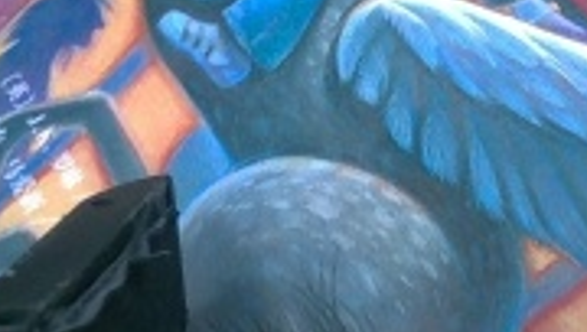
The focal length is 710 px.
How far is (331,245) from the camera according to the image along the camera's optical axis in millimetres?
106

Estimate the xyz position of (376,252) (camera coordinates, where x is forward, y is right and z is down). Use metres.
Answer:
(0.104, 0.012, 0.013)

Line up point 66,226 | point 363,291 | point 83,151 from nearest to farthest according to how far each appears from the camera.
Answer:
point 66,226
point 363,291
point 83,151

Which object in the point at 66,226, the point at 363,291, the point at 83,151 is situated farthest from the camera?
the point at 83,151

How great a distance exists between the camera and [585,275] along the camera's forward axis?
0.10 metres

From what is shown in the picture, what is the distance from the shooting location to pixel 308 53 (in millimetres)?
127

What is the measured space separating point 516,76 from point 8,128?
0.09 metres

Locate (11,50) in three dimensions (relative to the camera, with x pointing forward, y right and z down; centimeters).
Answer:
(13.7, -5.1, -2.1)

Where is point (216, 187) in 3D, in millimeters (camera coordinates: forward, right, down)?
(115, -12, 3)

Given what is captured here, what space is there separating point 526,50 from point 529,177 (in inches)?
1.04

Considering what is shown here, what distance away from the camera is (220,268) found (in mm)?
107

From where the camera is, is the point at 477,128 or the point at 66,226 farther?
the point at 477,128

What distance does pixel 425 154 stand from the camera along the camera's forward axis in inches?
4.38

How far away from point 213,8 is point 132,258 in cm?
7.1

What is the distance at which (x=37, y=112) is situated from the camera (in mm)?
129

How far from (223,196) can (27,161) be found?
0.03m

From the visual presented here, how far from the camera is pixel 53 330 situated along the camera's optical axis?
0.208 feet

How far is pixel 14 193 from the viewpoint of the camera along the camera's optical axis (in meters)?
0.12

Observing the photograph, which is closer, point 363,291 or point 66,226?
point 66,226

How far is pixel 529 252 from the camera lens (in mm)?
98

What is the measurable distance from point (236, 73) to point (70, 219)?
0.05 metres

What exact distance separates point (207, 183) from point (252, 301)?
0.02 meters

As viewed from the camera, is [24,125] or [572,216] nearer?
[572,216]
